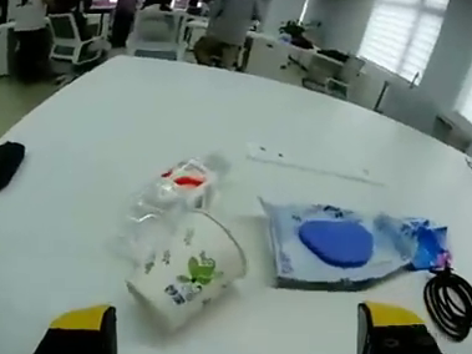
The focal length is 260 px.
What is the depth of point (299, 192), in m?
0.388
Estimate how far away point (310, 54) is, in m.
2.964
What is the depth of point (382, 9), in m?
3.096
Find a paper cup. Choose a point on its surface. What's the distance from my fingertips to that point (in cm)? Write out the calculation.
Where the fingertips would meet: pixel (231, 292), depth ≈ 12.4 cm
Paper cup: pixel (187, 273), depth ≈ 18.0 cm
Forward = object depth − fingertip depth = 18.0 − 12.4 = 5.6 cm
Right of the fingertips ≈ -3.3 cm
Down from the fingertips ≈ 0.8 cm
Total distance = √(forward² + right² + down²) = √(5.6² + (-3.3)² + 0.8²) = 6.5 cm
